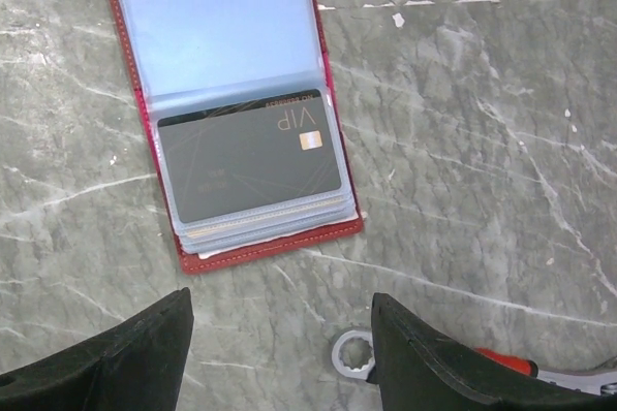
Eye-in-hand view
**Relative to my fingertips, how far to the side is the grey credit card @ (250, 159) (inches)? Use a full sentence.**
Centering the tool tip on the grey credit card @ (250, 159) calls for a sideways translation of 0.7 in left.

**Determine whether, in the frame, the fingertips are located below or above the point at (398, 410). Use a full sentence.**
The fingertips appear above the point at (398, 410) in the frame.

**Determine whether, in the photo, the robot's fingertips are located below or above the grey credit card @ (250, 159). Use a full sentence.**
The robot's fingertips appear below the grey credit card @ (250, 159) in the photo.

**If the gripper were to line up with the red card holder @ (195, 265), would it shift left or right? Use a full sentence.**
From the hand's current position, the red card holder @ (195, 265) is to the left.

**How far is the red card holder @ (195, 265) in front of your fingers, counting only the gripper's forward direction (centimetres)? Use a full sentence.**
Counting only the direction the gripper points, the red card holder @ (195, 265) is ahead of the jaw tips by 6.6 cm.

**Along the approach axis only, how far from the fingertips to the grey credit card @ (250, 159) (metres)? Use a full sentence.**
In the gripper's forward direction, the gap from the tips to the grey credit card @ (250, 159) measures 0.099 m.

